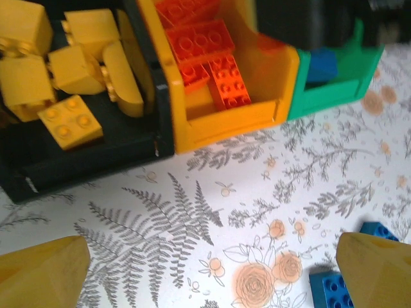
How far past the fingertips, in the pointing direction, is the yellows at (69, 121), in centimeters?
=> Around 10.7 centimeters
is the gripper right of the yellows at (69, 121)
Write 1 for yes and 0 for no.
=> 1
